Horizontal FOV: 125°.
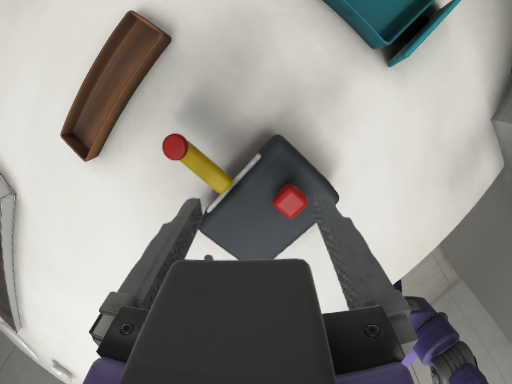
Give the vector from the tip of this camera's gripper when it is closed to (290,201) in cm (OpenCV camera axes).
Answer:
(2.9, -0.2, 3.5)

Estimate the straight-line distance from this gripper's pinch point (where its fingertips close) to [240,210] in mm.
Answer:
64

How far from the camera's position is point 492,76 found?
0.638 feet

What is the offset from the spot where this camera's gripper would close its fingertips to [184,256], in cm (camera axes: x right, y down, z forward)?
(-4.1, 2.6, -4.4)

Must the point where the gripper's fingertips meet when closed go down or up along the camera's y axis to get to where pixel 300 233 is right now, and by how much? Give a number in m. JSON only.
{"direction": "down", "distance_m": 0.033}

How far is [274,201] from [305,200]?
28mm

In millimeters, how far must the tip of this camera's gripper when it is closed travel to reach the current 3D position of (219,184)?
53

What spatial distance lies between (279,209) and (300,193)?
0.92 inches

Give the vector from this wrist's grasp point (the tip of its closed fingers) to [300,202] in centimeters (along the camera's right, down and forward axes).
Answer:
(3.8, -0.1, 3.5)

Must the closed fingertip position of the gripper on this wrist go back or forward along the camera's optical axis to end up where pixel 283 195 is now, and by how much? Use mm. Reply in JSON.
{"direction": "forward", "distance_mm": 35}

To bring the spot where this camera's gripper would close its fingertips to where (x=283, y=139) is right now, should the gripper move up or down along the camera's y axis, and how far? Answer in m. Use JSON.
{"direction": "up", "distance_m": 0.060}

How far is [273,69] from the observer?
8.78 inches

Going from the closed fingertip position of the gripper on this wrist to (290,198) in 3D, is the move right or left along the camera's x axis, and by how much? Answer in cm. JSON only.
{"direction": "right", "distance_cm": 2.9}

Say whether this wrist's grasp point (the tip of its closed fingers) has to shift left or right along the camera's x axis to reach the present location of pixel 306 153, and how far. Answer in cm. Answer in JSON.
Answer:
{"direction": "right", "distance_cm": 5.5}

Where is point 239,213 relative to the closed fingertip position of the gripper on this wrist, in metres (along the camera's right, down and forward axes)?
(-0.017, 0.011, 0.063)

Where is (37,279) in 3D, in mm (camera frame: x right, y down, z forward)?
(-550, 220, 381)

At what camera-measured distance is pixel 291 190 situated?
201 millimetres

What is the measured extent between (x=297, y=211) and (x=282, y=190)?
2.3 centimetres

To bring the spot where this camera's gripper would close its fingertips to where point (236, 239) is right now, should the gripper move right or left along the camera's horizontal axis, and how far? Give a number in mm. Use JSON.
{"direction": "left", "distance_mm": 21}

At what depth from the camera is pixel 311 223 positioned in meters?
0.234
